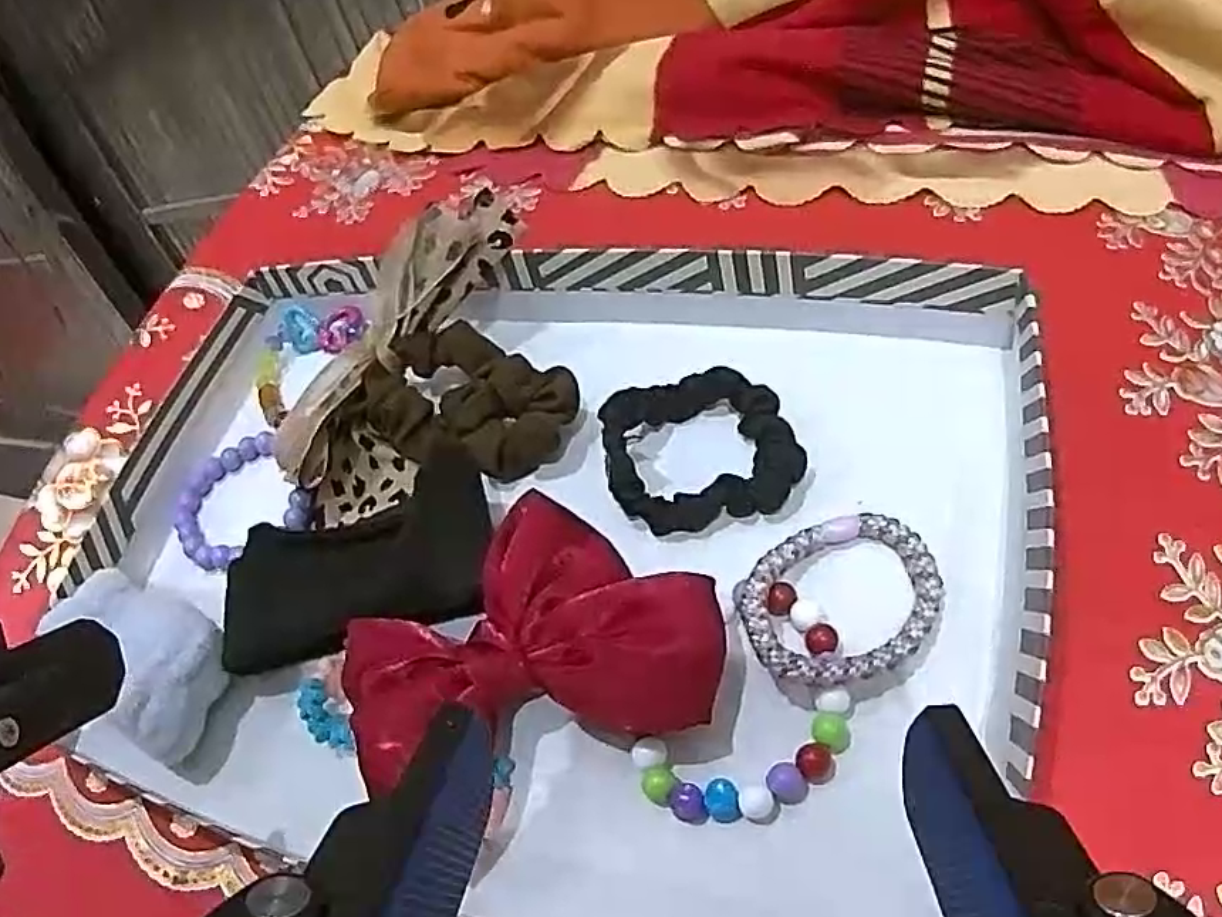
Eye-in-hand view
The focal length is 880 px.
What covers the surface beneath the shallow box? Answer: The surface is covered with a red cloth bearing a pale floral pattern.
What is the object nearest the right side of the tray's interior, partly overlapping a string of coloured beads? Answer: It is a round, braided-looking bracelet in grey and white tones.
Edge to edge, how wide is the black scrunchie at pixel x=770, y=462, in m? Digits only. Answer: 0.062
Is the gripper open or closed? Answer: The gripper is open.
